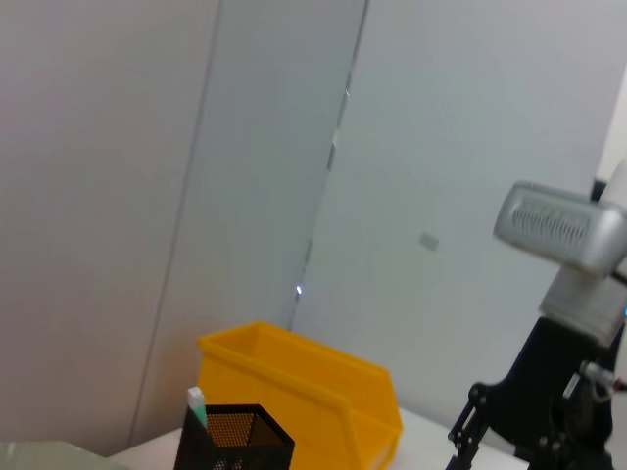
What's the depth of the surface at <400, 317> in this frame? Approx. 38.1 in.
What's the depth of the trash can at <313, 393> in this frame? Approx. 23.5 in.
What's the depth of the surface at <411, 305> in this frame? Approx. 37.7 in.
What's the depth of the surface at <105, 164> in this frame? Approx. 20.8 in.
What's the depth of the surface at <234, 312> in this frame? Approx. 32.6 in.
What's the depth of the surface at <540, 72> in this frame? Approx. 34.3 in.
